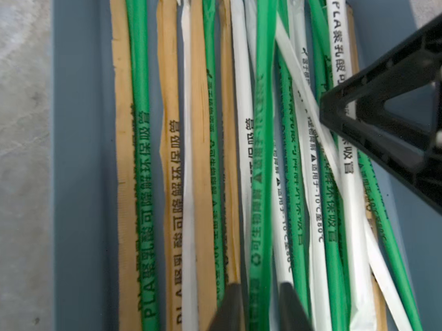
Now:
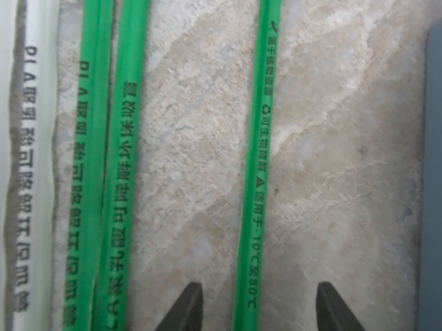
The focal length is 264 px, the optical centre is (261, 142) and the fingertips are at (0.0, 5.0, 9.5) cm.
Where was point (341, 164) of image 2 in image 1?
[12, 115]
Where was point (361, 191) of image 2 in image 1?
[38, 134]
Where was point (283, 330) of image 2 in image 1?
out of view
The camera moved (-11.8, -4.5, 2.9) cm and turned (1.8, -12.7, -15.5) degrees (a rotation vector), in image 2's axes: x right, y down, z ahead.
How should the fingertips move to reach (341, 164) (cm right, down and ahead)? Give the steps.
In image 1: (12, 115)
Lens distortion: small
Without the rotation = (12, 115) rotated by (-1.8, 12.7, 15.5) degrees = (117, 79)
Shift in x = 117 - 341 = -224 px
Pixels from centre = 117 - 261 = -144 px
Depth = (focal length * move right - pixels from centre * move ahead) / shift = (264 * (-11.8) - (-144) * 2.9) / (-224) = (-3115.2 - (-417.6)) / (-224) = -2697.6 / (-224) = 12.0 cm
Right of the camera = (x - centre x) * depth / focal length = (341 - 261) * 12.0 / 264 = 3.6 cm
Down from the camera = (y - centre y) * depth / focal length = (164 - 142) * 12.0 / 264 = 1.0 cm
Offset = (right, down, depth) - fingertips = (3.6, 1.0, 12.0) - (0.0, 5.0, 9.5) = (3.6, -4.0, 2.5) cm
If I closed now, would that point be between the fingertips? no
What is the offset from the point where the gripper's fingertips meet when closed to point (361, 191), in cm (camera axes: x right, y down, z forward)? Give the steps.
In image 1: (38, 134)
Lens distortion: small
Without the rotation = (38, 134) rotated by (-1.8, 12.7, 15.5) degrees = (131, 99)
Shift in x = 131 - 361 = -230 px
Pixels from centre = 131 - 261 = -130 px
Depth = (focal length * move right - pixels from centre * move ahead) / shift = (264 * (-11.8) - (-130) * 2.9) / (-230) = (-3115.2 - (-377)) / (-230) = -2738.2 / (-230) = 11.9 cm
Right of the camera = (x - centre x) * depth / focal length = (361 - 261) * 11.9 / 264 = 4.5 cm
Down from the camera = (y - centre y) * depth / focal length = (191 - 142) * 11.9 / 264 = 2.2 cm
Offset = (right, down, depth) - fingertips = (4.5, 2.2, 11.9) - (0.0, 5.0, 9.5) = (4.5, -2.8, 2.4) cm
If I closed now, would that point be between the fingertips? no
